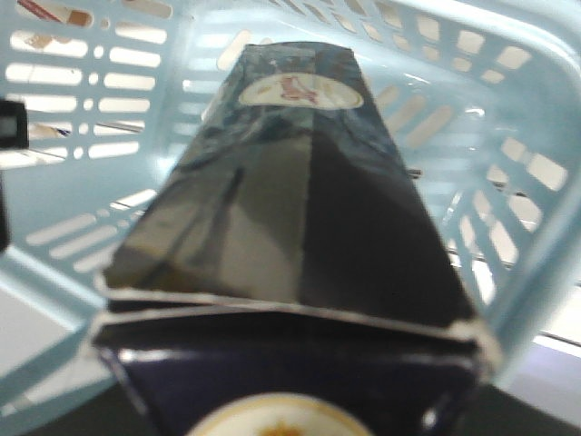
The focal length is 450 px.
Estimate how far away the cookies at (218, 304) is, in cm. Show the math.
Real size ≈ 6.0 cm
Endpoints: (102, 362), (422, 203)
Size in the image = √((422 - 102)² + (362 - 203)²) = 357 px
Distance from the camera = focal length × real size / size in the image = 450 × 6.0 / 357 = 7.6 cm
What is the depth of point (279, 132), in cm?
10.5
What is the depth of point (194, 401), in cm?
6.1
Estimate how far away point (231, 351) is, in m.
0.060
